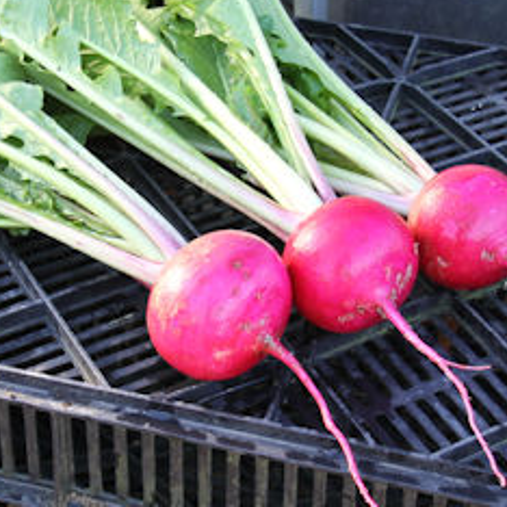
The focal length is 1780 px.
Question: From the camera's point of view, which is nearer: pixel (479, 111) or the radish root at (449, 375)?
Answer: the radish root at (449, 375)

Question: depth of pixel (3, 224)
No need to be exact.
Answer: 0.94m

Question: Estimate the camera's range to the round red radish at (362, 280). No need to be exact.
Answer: 0.84m

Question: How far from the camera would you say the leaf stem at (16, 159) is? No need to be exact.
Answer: 0.94m

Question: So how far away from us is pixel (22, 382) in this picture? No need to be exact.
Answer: 0.85m

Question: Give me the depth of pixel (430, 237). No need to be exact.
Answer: 0.88m

